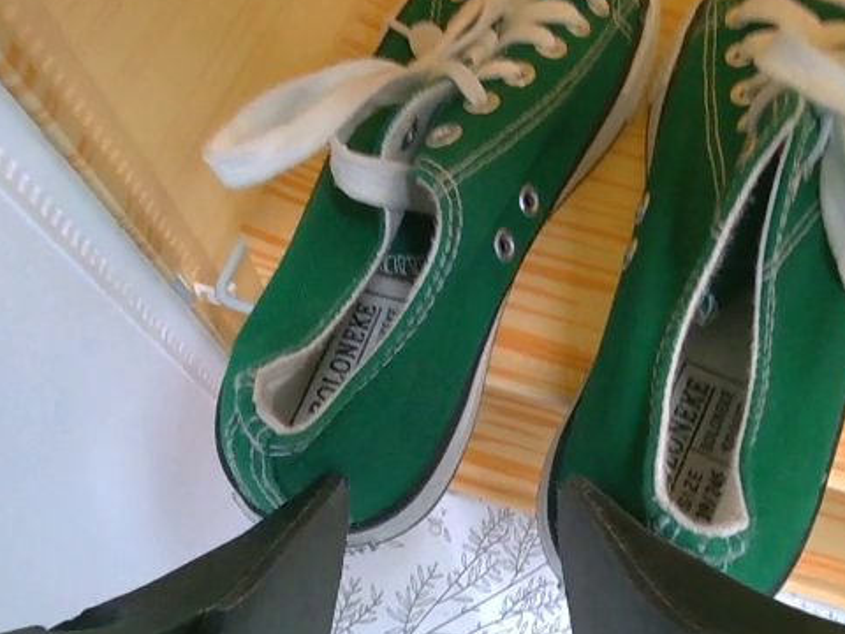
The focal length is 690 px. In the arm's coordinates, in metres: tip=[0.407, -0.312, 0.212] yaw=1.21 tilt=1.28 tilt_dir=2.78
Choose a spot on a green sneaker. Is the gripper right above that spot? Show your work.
Green sneaker: at (808, 101)
Where the gripper would land: (456, 605)
Error right in the image: about 0.086 m
Error up in the image: about 0.089 m
Image right, in the arm's axes = (cos(yaw), sin(yaw)) = (cos(1.21), sin(1.21)) = (0.353, 0.936)
Image up, in the arm's axes = (-sin(yaw), cos(yaw)) = (-0.936, 0.353)
Move = error right * image right + error up * image up = 0.086 * (0.353, 0.936) + 0.089 * (-0.936, 0.353) = (-0.053, 0.112) m
Goal = tip + move = (0.407, -0.312) + (-0.053, 0.112) = (0.354, -0.200) m
Distance to move = sqrt((-0.053)^2 + 0.112^2) = 0.124 m
Lined up (within 0.02 m)? 0.124 >= 0.02, so no
